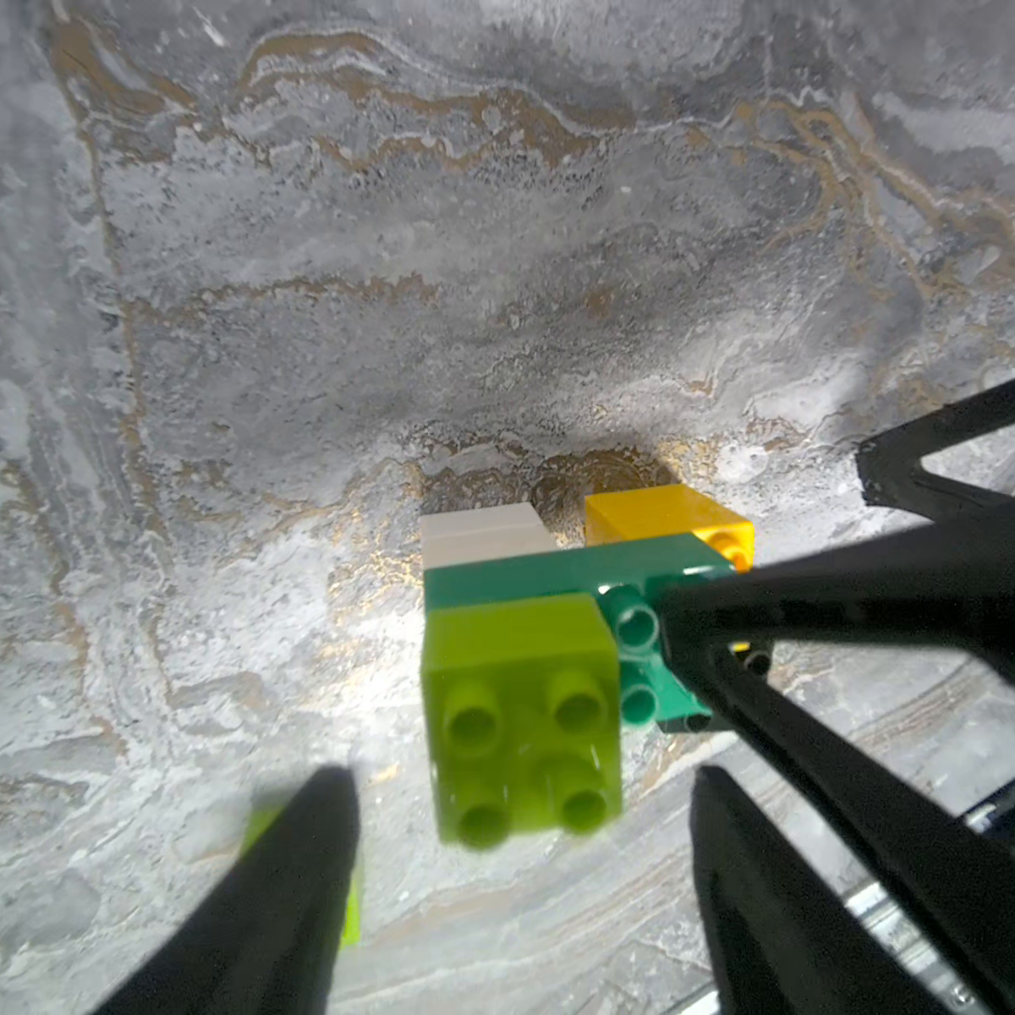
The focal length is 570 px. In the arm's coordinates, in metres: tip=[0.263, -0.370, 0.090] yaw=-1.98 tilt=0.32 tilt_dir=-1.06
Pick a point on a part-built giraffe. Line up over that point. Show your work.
Part-built giraffe: pixel (518, 633)
Spot straight below the gripper: (526, 805)
Gap right in the picture ≈ -0.001 m
Gap up in the picture ≈ 0.028 m
Picture right, in the arm's axes = (cos(yaw), sin(yaw)) = (cos(-1.98), sin(-1.98)) = (-0.398, -0.917)
Picture up, in the arm's axes = (-sin(yaw), cos(yaw)) = (0.917, -0.398)
Move = gap right * picture right + gap up * picture up = -0.001 * (-0.398, -0.917) + 0.028 * (0.917, -0.398) = (0.026, -0.010) m
New position = tip + move = (0.263, -0.370) + (0.026, -0.010) = (0.289, -0.380) m
Length of the move = sqrt(0.026^2 + (-0.010)^2) = 0.028 m
Lined up before moving (within 0.02 m)? 0.028 >= 0.02, so no
